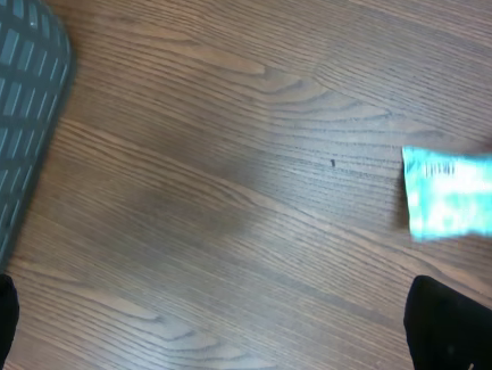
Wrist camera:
**Question:** In this image, how far are the gripper's fingertips from the teal packet? No need to be exact. Tell me briefly.
**Answer:** About 34 cm straight-line.

